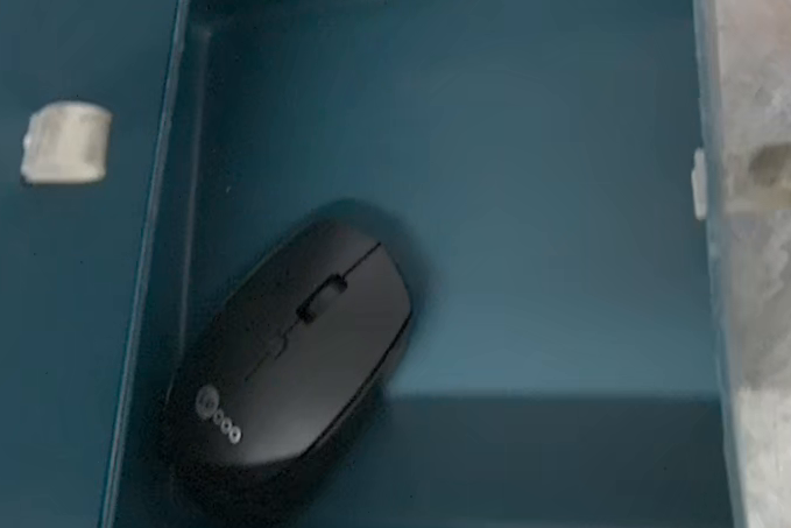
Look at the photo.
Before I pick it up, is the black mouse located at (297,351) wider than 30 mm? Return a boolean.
True
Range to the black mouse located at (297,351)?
239 mm.
